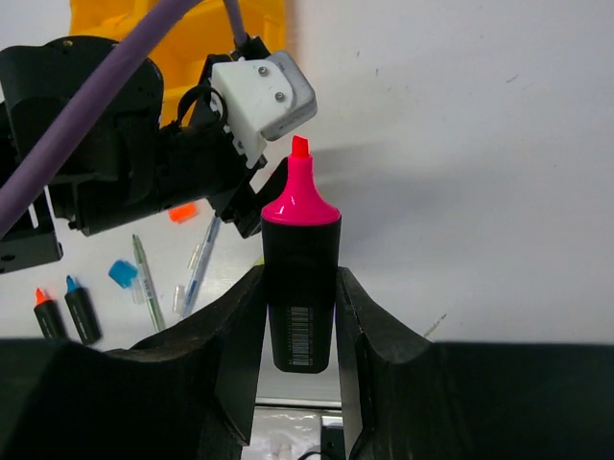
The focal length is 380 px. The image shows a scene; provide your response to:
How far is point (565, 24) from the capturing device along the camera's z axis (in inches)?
15.64

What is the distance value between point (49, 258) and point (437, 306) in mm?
324

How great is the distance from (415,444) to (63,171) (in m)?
0.223

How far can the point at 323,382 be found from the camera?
0.388 m

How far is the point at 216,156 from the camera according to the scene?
0.273m

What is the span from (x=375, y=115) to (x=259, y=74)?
0.236m

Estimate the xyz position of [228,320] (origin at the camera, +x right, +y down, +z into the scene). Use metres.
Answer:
(-0.021, 0.022, 0.090)

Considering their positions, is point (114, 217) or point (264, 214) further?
point (114, 217)

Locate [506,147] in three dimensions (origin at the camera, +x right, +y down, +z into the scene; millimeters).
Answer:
(198, -83, 387)

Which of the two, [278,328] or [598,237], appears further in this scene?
[598,237]

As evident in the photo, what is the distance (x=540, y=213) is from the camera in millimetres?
365

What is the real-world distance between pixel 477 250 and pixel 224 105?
276 millimetres

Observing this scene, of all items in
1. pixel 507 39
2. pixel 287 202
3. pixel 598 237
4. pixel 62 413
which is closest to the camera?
pixel 62 413

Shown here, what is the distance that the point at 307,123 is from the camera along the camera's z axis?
0.458 meters

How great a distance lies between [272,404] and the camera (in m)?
0.397

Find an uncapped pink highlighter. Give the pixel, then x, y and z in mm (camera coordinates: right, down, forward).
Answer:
[299, 241], at (-5, 5, 128)

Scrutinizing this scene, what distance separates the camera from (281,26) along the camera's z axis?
0.464 m

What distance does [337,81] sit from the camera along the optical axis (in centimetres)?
45.9
